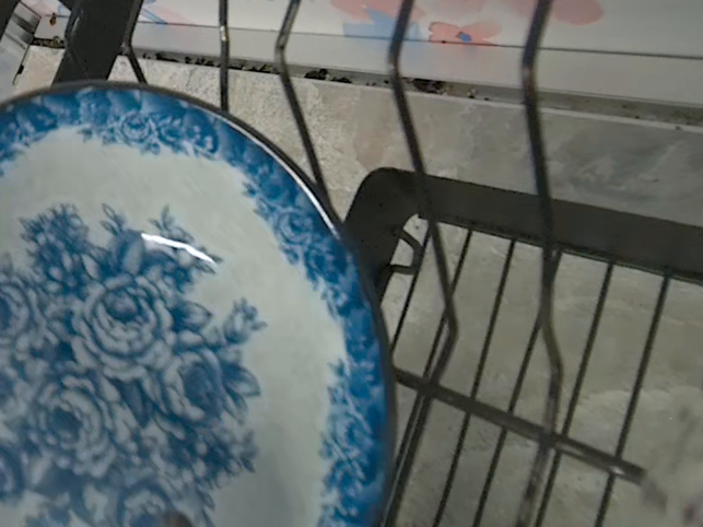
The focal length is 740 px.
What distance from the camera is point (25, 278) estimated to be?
160mm

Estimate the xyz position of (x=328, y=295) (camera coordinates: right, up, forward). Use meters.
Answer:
(-0.006, -0.006, 0.162)

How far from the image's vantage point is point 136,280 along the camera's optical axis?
16.5 centimetres

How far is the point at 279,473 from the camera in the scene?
0.524 feet

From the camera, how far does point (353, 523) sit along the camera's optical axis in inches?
6.08

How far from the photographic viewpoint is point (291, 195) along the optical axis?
161mm

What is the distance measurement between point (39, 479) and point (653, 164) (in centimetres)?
30.6

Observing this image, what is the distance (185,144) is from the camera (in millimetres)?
159

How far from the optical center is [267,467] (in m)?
0.160

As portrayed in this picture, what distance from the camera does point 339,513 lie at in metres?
0.155

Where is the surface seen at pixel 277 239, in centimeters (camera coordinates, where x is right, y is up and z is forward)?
(-1.6, 0.4, 16.3)

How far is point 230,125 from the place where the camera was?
158mm

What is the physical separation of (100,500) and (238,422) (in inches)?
1.28

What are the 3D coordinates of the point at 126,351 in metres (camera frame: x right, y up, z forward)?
(-0.049, -0.019, 0.164)
